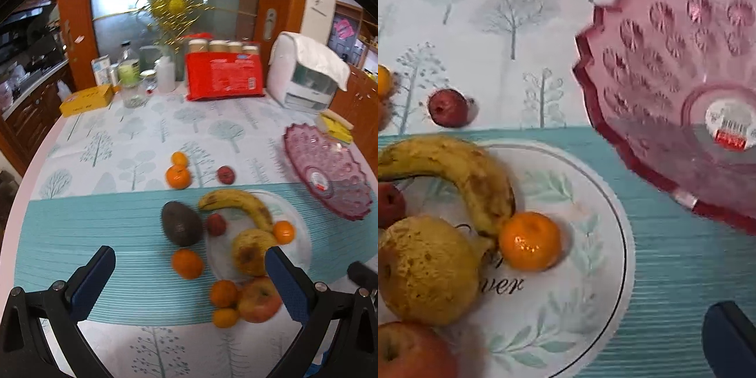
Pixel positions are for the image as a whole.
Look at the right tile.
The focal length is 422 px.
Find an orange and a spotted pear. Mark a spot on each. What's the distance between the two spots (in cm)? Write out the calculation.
Orange: pixel (531, 240), depth ≈ 26.8 cm
Spotted pear: pixel (426, 269), depth ≈ 23.6 cm
Difference in the image plane ≈ 6.2 cm
Depth difference = 26.8 − 23.6 = 3.2 cm
Straight-line distance = √(difference in the image plane² + depth difference²) = √(6.2² + 3.2²) = 7.0 cm
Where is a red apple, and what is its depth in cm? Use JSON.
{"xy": [402, 374], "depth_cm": 20.7}
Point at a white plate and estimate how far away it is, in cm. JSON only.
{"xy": [566, 293], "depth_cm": 27.7}
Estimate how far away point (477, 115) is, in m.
0.371
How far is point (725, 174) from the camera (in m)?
0.301
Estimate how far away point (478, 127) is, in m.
0.364
